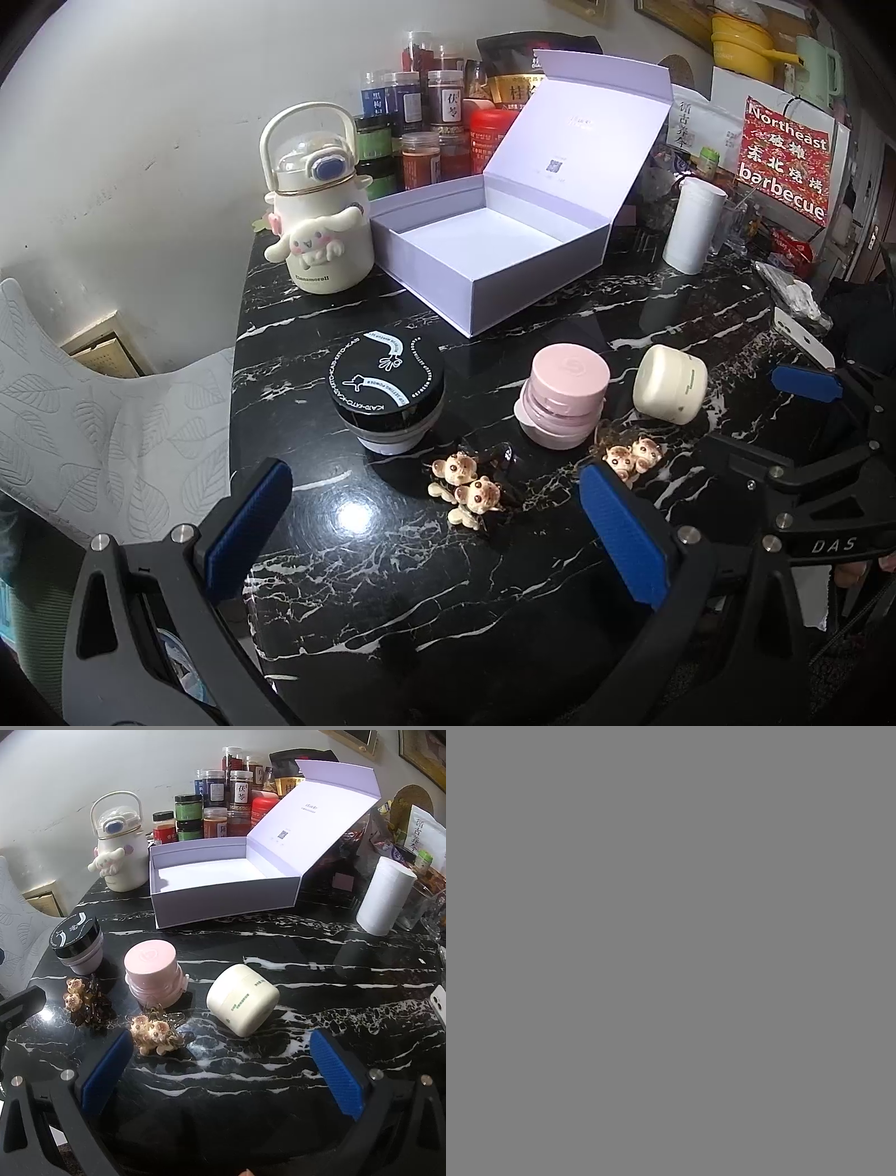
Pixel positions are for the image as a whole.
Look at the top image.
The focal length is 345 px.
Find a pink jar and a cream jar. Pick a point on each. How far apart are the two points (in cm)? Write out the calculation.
Pink jar: pixel (565, 392), depth ≈ 18.6 cm
Cream jar: pixel (668, 383), depth ≈ 20.0 cm
Gap in the image plane ≈ 8.7 cm
Depth gap = 20.0 − 18.6 = 1.4 cm
Distance = √(gap in the image plane² + depth gap²) = √(8.7² + 1.4²) = 8.8 cm
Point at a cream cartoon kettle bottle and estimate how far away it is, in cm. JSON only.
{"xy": [317, 212], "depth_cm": 27.7}
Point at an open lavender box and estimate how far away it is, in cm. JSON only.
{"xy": [492, 247], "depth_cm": 41.0}
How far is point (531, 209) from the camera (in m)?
0.43
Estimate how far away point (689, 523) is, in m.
0.17
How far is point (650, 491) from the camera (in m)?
0.19
